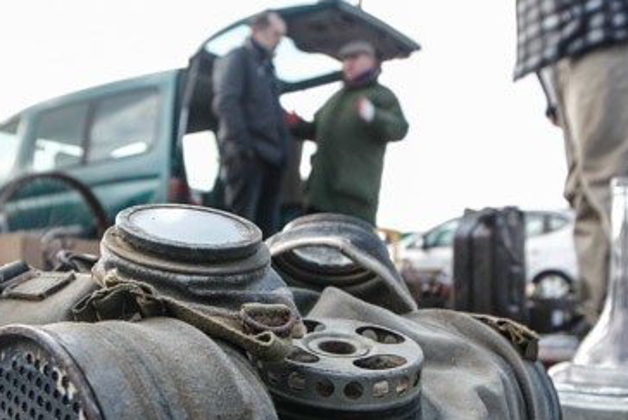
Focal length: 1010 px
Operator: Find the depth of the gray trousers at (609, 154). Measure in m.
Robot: 2.96 m
